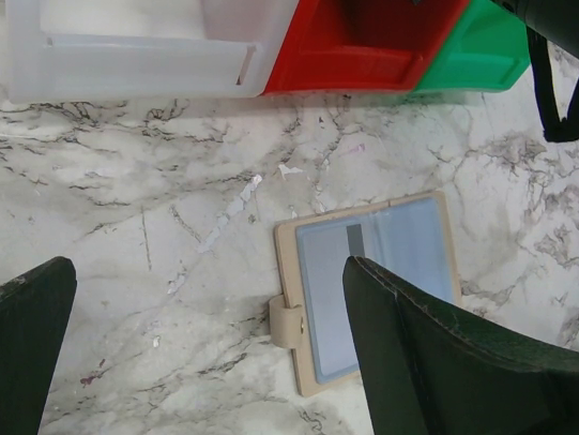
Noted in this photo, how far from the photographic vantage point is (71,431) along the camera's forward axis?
19.9cm

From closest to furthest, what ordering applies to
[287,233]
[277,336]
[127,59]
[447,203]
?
[127,59], [277,336], [287,233], [447,203]

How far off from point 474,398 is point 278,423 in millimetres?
214

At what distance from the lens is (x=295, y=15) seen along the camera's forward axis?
0.694 feet

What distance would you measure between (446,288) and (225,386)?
193 millimetres

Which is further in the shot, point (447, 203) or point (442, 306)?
point (447, 203)

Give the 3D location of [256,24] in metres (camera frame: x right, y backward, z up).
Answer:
(-0.016, -0.216, 0.091)

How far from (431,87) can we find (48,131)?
241 millimetres

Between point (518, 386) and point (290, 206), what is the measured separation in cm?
22.1

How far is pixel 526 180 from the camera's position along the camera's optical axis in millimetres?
456

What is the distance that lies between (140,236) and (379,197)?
0.577 feet

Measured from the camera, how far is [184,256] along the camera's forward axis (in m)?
0.238

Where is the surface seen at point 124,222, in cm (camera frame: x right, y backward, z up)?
(-8.1, -22.0, -0.2)

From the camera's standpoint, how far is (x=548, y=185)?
0.480m

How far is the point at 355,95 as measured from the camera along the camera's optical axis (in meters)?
0.324

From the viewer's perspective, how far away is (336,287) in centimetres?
29.0

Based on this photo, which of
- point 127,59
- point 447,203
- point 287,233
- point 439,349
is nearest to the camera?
point 439,349

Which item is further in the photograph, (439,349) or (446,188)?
(446,188)

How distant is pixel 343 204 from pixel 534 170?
253 millimetres

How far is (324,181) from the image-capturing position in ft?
0.992

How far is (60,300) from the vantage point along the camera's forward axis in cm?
12.8

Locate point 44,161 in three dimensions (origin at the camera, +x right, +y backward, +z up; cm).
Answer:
(-11.1, -19.8, 2.5)

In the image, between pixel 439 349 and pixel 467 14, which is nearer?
pixel 439 349
